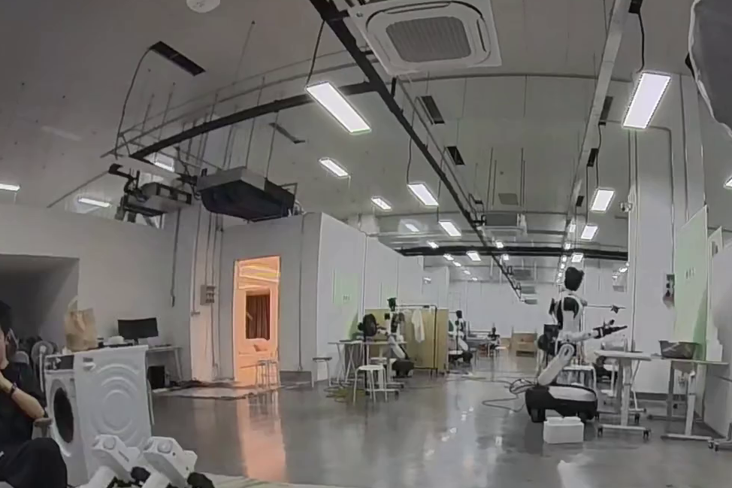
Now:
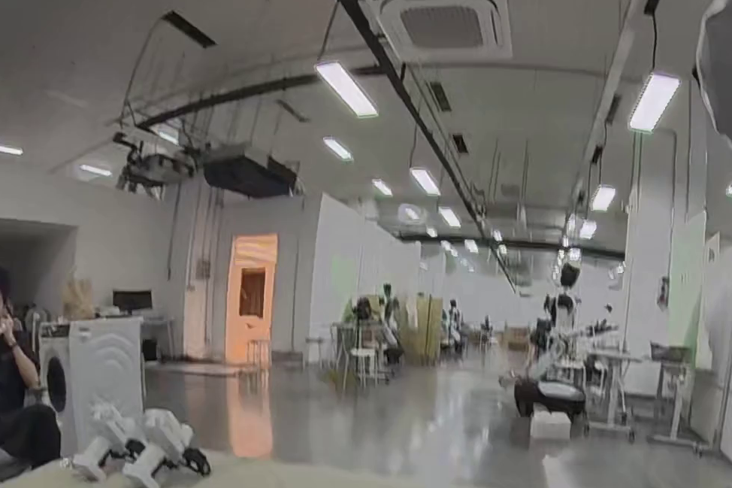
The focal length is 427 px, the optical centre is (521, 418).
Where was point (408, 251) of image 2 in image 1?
[410, 265]
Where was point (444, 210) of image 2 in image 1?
[444, 222]
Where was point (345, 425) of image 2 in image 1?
[357, 440]
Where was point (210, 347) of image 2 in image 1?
[218, 370]
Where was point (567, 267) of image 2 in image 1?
[571, 270]
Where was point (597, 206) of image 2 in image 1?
[596, 208]
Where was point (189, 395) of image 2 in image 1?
[199, 419]
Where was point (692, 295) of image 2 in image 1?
[698, 291]
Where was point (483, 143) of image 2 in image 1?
[478, 153]
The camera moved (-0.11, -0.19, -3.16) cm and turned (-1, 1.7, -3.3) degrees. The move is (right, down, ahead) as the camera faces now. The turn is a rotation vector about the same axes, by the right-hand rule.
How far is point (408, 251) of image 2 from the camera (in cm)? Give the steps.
Same point in image 1: (410, 265)
Lens distortion: too large to triangulate
Depth by eye ≈ 703.9 cm
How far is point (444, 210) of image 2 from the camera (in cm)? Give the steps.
Same point in image 1: (444, 222)
Lens distortion: too large to triangulate
Depth by eye ≈ 715.4 cm
